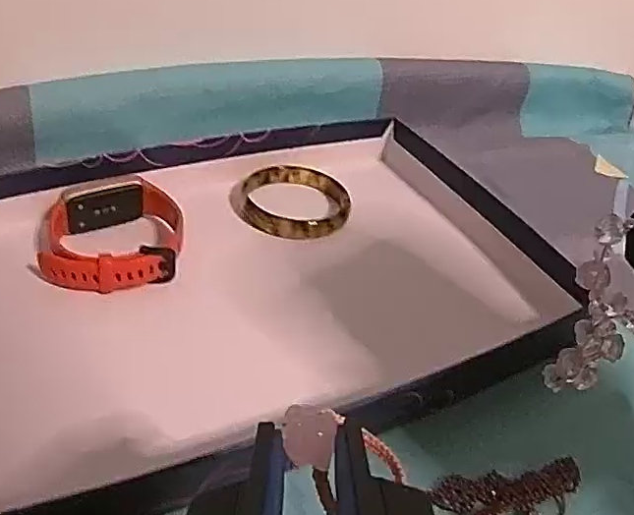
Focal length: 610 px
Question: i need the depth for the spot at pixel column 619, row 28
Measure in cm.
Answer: The spot at pixel column 619, row 28 has a depth from the camera of 57.3 centimetres.

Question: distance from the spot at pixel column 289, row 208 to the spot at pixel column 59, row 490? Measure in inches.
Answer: A string stretched from the spot at pixel column 289, row 208 to the spot at pixel column 59, row 490 would measure 7.9 inches.

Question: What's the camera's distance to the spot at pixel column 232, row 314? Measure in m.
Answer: Looking through the camera, the spot at pixel column 232, row 314 is about 0.264 metres away.

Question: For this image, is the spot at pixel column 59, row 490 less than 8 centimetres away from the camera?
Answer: nope

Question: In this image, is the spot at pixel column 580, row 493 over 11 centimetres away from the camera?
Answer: yep

